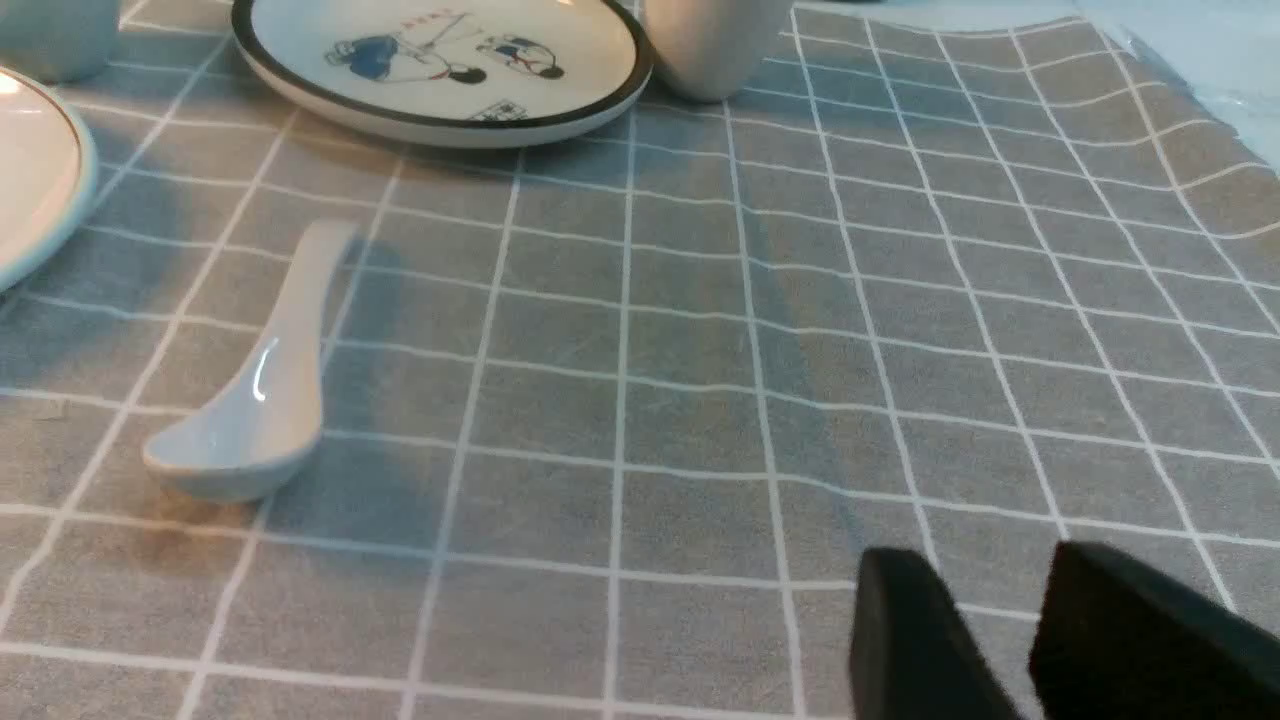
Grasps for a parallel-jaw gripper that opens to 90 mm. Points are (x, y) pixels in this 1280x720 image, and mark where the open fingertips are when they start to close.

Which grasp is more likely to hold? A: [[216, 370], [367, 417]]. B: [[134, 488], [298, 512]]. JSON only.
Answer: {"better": "A", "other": "off_balance"}

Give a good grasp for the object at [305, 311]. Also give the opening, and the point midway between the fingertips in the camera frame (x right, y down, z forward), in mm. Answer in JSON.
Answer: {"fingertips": [[231, 340], [367, 363]], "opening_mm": 43, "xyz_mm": [-115, -8, 292]}

